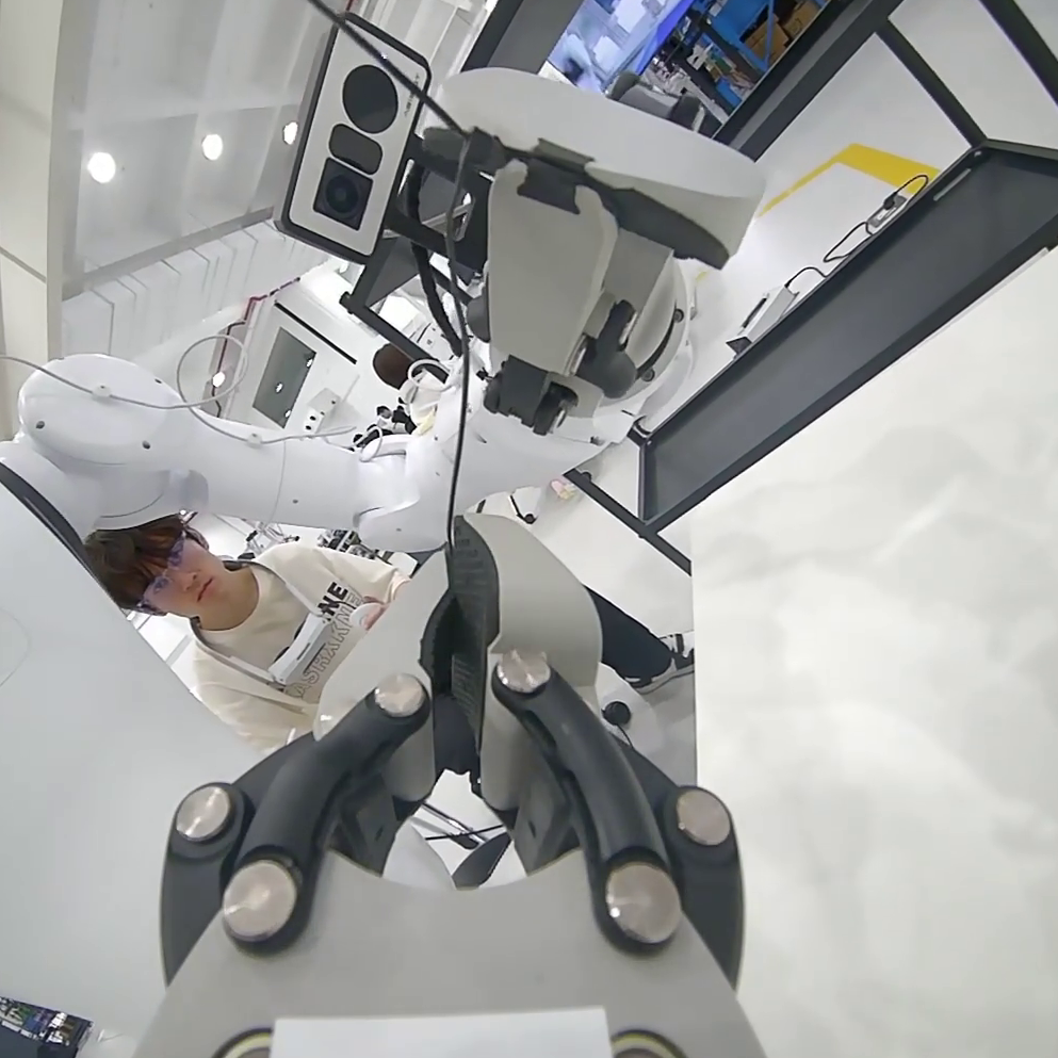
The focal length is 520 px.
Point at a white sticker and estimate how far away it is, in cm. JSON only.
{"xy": [516, 1048], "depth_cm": 4.8}
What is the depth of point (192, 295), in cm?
381.9
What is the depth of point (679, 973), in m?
0.052
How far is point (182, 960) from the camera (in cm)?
5.5
